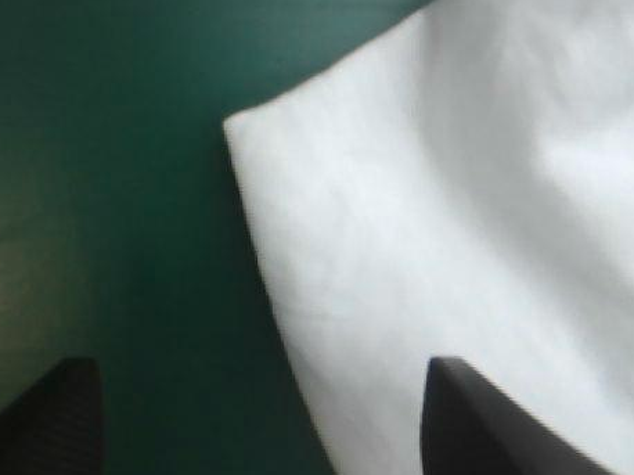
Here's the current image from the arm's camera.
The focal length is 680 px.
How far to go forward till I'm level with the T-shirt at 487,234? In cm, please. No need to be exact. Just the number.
4
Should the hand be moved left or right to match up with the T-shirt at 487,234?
right
